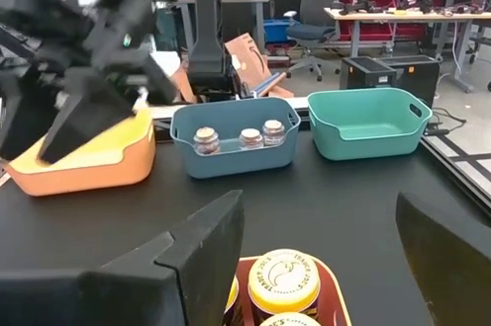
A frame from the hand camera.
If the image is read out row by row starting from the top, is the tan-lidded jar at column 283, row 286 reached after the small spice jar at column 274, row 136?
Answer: Yes.
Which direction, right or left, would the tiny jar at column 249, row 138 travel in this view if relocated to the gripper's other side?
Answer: Right.
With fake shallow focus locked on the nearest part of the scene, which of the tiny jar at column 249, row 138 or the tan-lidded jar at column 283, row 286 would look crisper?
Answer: The tan-lidded jar.
